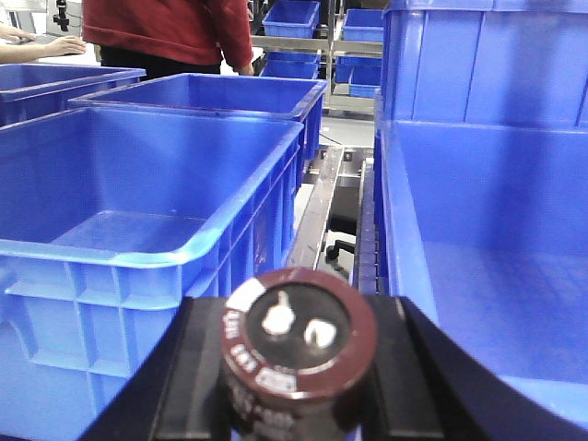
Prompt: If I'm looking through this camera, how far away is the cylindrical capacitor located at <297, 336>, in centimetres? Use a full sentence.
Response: The cylindrical capacitor located at <297, 336> is at a depth of 8.6 centimetres.

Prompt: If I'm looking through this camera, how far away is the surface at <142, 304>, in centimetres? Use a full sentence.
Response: The surface at <142, 304> is at a depth of 24.3 centimetres.

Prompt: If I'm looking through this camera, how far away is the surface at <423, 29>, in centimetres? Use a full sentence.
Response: The surface at <423, 29> is at a depth of 52.8 centimetres.

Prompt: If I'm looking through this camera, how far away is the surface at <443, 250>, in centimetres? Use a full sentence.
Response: The surface at <443, 250> is at a depth of 59.7 centimetres.

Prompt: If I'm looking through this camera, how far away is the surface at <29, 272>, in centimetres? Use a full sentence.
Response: The surface at <29, 272> is at a depth of 24.7 centimetres.

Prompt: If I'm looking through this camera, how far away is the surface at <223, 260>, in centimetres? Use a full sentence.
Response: The surface at <223, 260> is at a depth of 29.2 centimetres.

